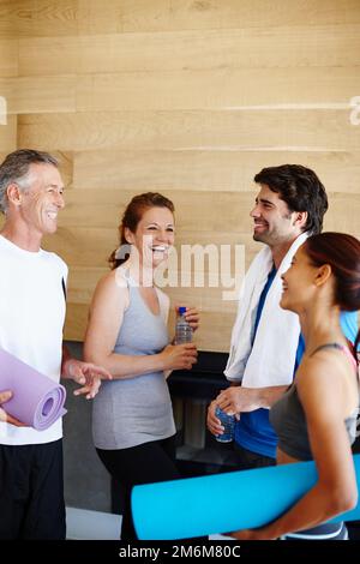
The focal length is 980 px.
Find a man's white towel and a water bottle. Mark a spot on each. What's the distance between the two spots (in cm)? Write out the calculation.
Man's white towel: pixel (269, 330), depth ≈ 266.3 cm
Water bottle: pixel (226, 426), depth ≈ 285.6 cm
Offset in the image plane ≈ 30.8 cm
Depth offset = 285.6 − 266.3 = 19.3 cm
Total distance = √(offset in the image plane² + depth offset²) = √(30.8² + 19.3²) = 36.3 cm
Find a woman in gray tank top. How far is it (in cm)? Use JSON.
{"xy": [137, 355], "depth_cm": 314.6}
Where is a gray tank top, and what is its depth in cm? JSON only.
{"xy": [136, 394], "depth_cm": 315.4}
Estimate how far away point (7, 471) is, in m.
3.041
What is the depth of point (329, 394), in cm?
219.1
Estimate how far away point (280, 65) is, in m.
3.268
